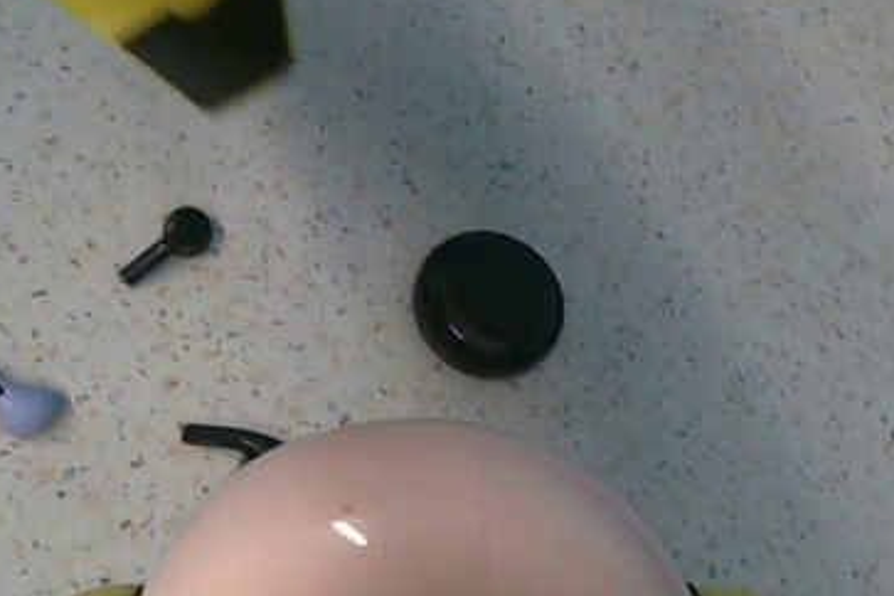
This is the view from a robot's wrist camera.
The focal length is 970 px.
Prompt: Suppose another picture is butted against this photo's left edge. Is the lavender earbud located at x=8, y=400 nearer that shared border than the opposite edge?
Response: yes

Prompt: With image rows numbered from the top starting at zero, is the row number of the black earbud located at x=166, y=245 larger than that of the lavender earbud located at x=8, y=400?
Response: no

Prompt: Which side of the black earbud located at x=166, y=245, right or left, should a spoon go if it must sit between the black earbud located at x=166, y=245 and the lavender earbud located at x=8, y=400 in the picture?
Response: left

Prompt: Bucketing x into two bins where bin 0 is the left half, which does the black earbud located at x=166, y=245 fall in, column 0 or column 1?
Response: column 0

